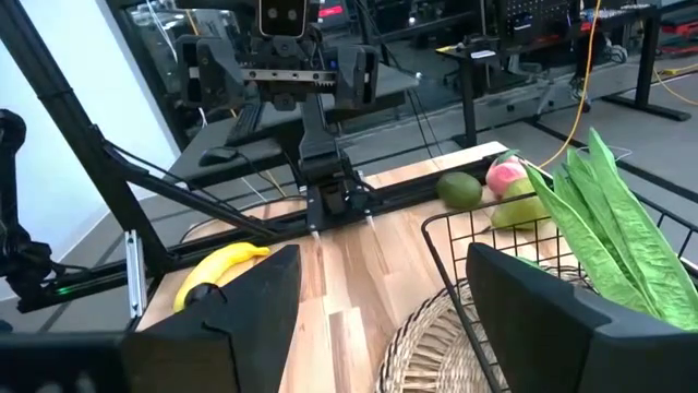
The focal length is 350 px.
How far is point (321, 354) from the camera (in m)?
0.436
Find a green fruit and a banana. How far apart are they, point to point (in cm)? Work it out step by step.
Green fruit: at (459, 187), depth ≈ 61.4 cm
Banana: at (236, 252), depth ≈ 63.2 cm
Difference across the image ≈ 41.3 cm
Depth difference = 63.2 − 61.4 = 1.8 cm
Total distance = √(difference across the image² + depth difference²) = √(41.3² + 1.8²) = 41.3 cm
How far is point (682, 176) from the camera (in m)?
2.039
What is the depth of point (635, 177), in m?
2.130
